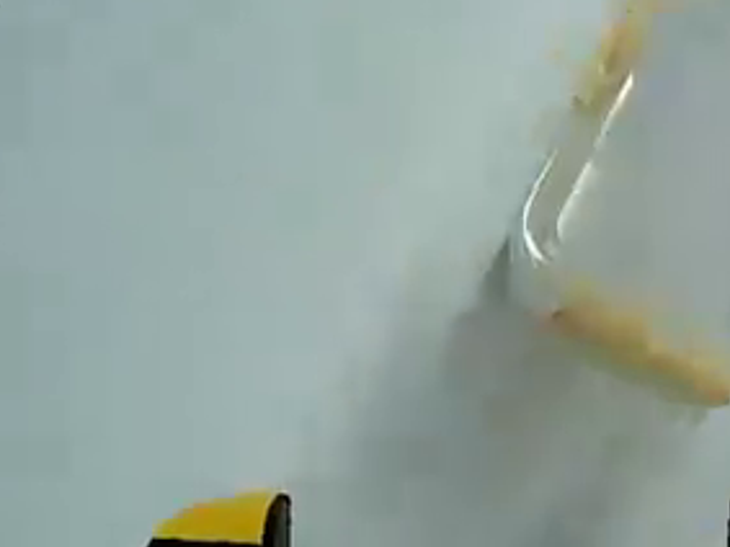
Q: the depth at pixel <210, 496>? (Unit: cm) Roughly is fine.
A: 23 cm
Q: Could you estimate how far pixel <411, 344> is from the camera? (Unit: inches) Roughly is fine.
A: 9 in
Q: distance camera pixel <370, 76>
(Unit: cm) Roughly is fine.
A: 25 cm
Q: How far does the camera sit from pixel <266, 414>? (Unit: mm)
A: 230 mm
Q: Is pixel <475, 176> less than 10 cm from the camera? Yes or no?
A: no
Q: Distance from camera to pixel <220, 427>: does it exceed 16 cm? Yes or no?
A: yes
